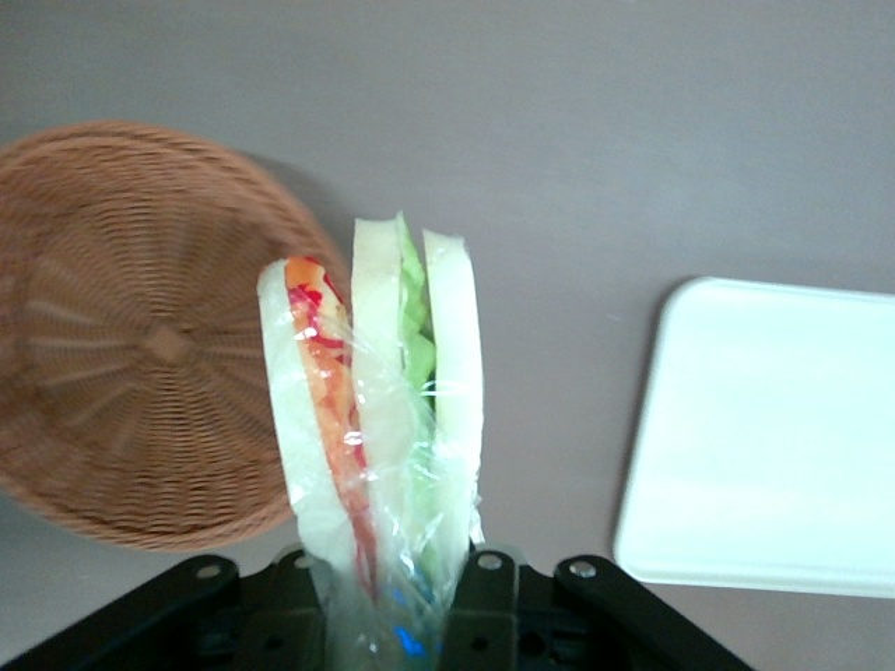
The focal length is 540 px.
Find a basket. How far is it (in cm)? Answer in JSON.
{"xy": [141, 231], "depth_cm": 37.1}
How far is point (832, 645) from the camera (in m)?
0.503
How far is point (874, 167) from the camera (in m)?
0.389
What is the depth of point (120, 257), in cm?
37.5
